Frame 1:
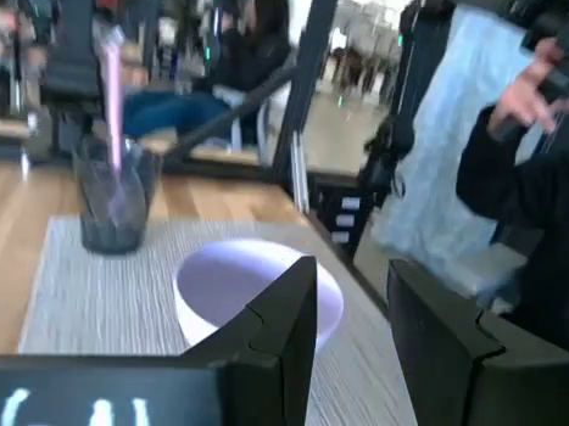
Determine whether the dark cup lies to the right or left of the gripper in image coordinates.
left
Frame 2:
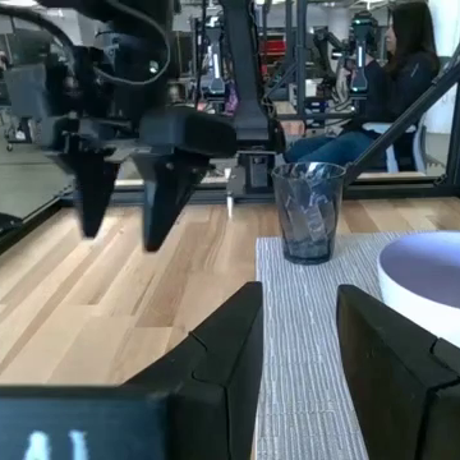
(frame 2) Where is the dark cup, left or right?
right
